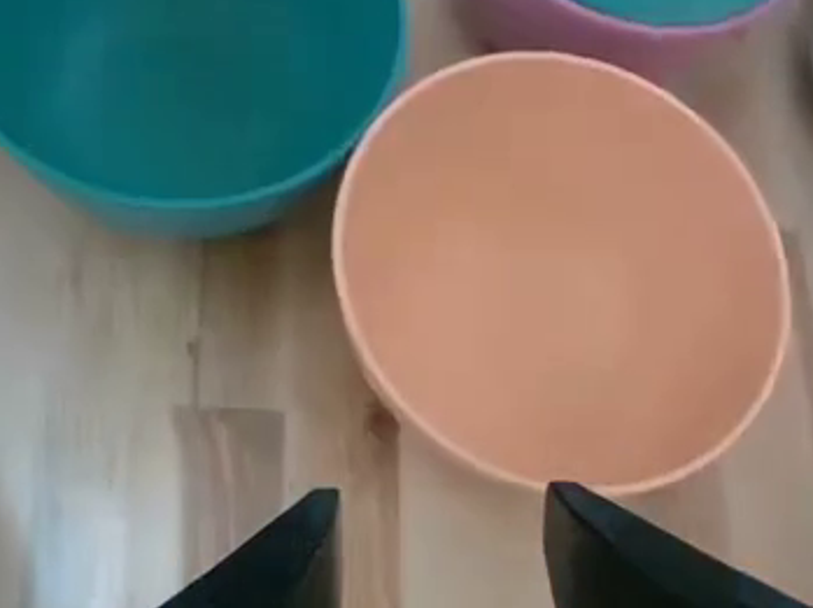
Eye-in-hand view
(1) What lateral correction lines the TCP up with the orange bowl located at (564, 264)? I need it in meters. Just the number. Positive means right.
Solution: 0.069
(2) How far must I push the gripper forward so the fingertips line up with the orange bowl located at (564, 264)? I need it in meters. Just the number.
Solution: 0.213
